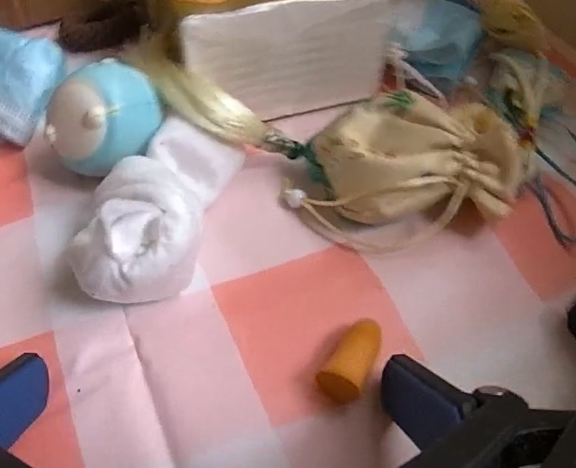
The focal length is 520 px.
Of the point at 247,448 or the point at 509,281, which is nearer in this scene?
the point at 247,448

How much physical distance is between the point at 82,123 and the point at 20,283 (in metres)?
0.06

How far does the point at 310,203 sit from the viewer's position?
0.20 meters

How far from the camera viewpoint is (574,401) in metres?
0.16

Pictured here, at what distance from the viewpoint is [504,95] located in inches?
9.21

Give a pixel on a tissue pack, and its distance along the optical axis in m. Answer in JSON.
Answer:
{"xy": [266, 10], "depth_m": 0.193}

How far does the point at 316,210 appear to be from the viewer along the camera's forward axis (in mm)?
203

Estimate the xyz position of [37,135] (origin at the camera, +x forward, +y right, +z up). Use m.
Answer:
(0.222, -0.116, 0.047)

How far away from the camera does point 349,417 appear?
15.0 centimetres

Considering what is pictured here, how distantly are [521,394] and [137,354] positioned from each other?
12.8 cm

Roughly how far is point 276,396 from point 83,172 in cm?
11.2

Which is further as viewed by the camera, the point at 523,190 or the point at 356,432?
the point at 523,190

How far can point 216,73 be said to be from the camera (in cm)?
20.6

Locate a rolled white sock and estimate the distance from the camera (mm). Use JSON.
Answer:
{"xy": [140, 231], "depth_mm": 150}

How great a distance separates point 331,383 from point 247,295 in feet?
0.15

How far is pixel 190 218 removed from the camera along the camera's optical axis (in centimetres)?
15.7

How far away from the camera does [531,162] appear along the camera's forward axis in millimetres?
212

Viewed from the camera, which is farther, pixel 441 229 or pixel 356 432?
pixel 441 229

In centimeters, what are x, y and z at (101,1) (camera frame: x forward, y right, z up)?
(29.3, -11.4, 14.9)

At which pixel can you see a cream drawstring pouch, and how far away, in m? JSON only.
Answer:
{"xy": [417, 164], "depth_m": 0.185}

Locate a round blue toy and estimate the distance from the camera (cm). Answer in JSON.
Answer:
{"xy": [101, 115], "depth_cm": 17.5}

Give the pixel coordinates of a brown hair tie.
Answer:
(101,24)
